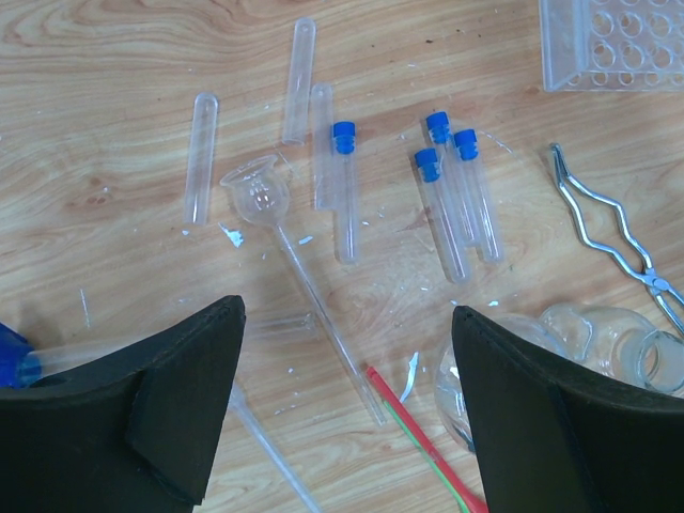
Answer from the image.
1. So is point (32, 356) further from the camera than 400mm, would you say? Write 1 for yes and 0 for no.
0
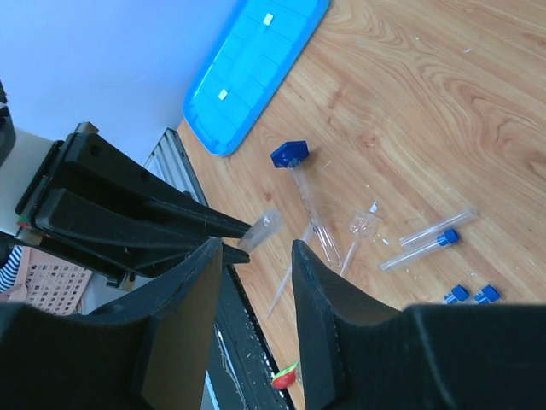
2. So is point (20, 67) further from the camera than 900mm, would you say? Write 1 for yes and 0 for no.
0
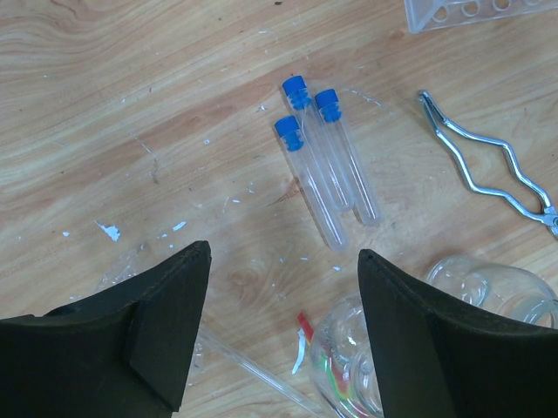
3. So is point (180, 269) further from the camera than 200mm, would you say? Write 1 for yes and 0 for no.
0
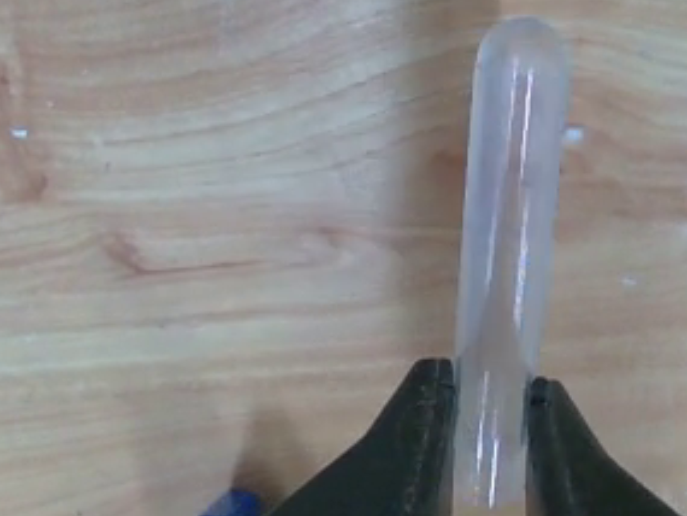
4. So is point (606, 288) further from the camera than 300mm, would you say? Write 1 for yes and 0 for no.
0
